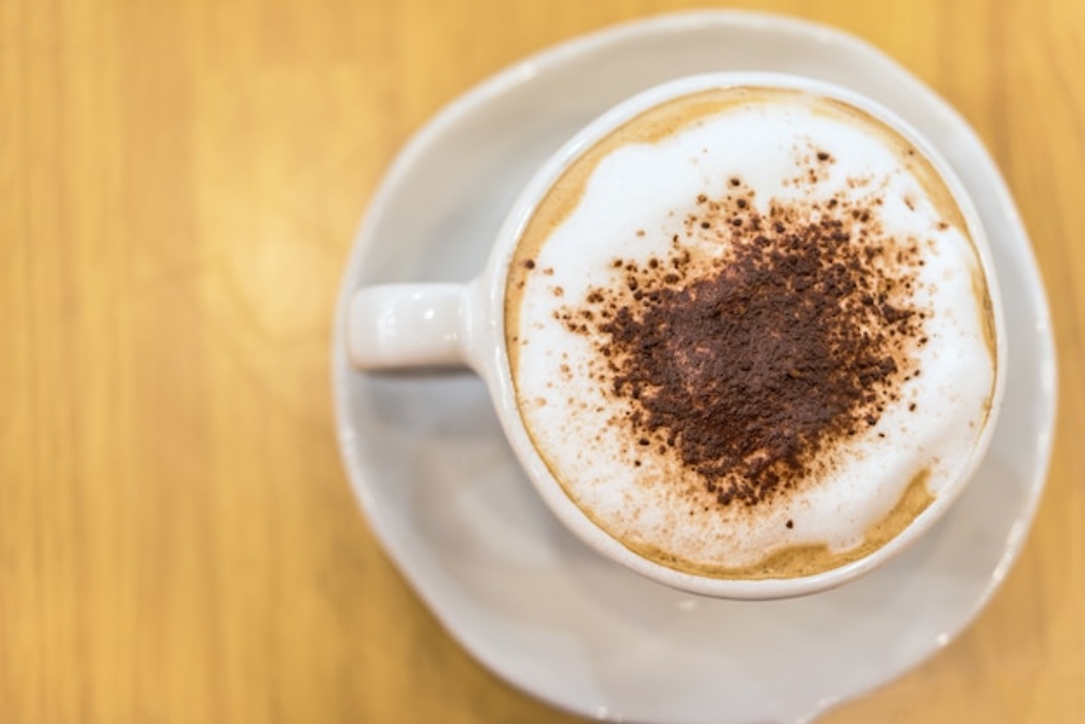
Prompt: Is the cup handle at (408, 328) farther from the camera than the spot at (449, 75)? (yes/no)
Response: no

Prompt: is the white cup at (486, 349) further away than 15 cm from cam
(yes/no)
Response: yes

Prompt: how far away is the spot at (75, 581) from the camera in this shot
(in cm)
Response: 33 cm

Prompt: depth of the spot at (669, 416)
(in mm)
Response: 256 mm

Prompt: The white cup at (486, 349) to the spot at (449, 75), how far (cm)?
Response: 9 cm

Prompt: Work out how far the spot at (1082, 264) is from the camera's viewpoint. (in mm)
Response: 322 mm

